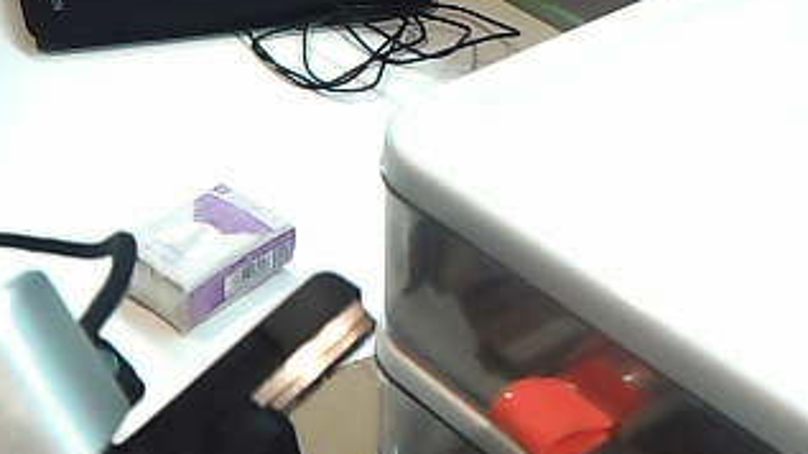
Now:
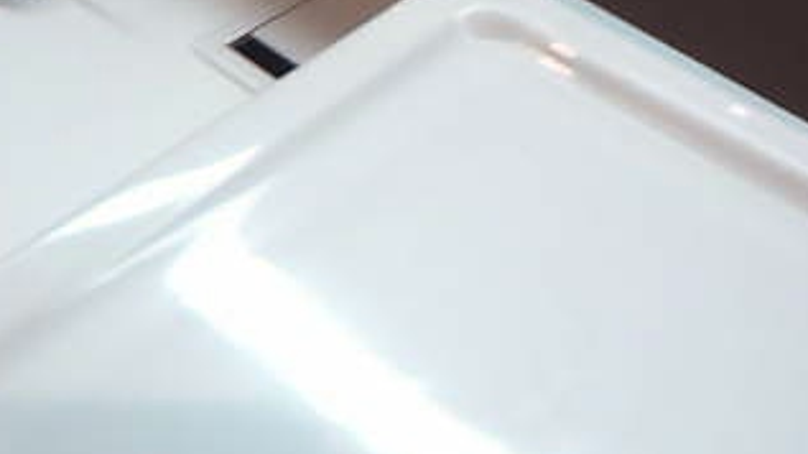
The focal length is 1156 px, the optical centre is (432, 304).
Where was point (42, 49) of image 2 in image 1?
[369, 131]
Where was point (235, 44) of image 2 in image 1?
hidden
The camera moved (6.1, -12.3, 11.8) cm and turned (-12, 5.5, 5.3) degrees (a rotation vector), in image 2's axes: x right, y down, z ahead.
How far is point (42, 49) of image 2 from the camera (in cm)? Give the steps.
In image 1: (369, 131)
Lens distortion: small
Corrected for the turn = (369, 131) rotated by (12, -5.5, -5.3) degrees = (221, -119)
Shift in x = 221 - 42 = 179 px
Pixels from centre = 221 - 432 = -211 px
Depth = (focal length * move right - pixels from centre * move ahead) / shift = (1156 * 6.1 - (-211) * 11.8) / 179 = (7051.6 - (-2489.8)) / 179 = 9541.4 / 179 = 53.3 cm
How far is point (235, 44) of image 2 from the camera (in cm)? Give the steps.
In image 1: hidden, so can't triangulate
Estimated depth ~ 55.2 cm
